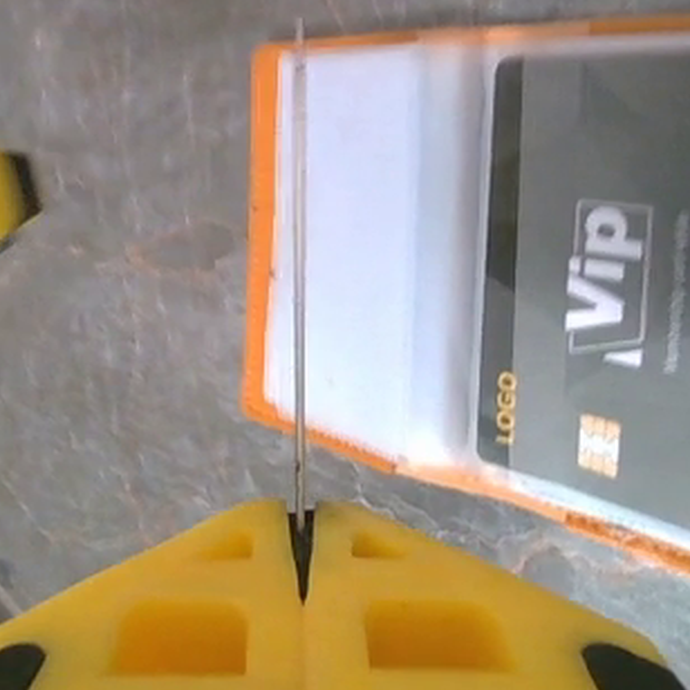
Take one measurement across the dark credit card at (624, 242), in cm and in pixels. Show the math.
Actual size: about 8.5 cm
Opposite edges: (611, 503), (635, 56)
Size in the image = sqrt((635 - 611)^2 + (503 - 56)^2) = 448 px
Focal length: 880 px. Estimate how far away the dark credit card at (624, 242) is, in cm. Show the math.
Depth = focal length * actual size / size in the image = 880 * 8.5 / 448 = 16.7 cm
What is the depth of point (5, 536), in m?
0.40
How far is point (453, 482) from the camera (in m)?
0.20
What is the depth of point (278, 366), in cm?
23.9
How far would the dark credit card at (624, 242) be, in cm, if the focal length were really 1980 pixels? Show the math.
Depth = focal length * actual size / size in the image = 1980 * 8.5 / 448 = 37.6 cm
